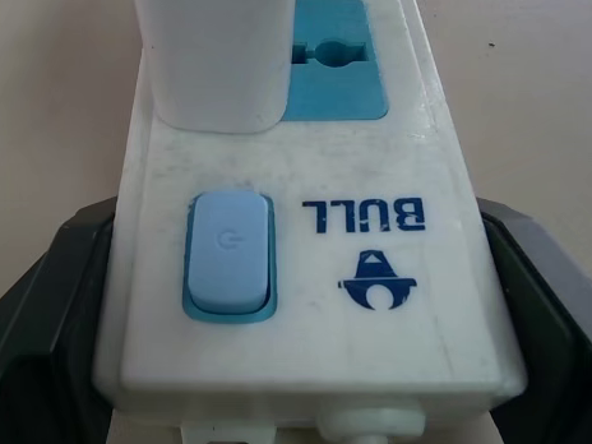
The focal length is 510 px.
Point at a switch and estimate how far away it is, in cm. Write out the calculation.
Position in the image: (229, 241)
Endpoints: (228, 190), (228, 314)
Size in pixels = 314 - 190 = 124 px
Real size ≈ 1.8 cm
Depth = focal length * real size / size in pixels = 510 * 1.8 / 124 = 7.4 cm
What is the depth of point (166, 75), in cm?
8.1
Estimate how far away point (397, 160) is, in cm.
8.2
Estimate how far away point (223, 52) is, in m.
0.076
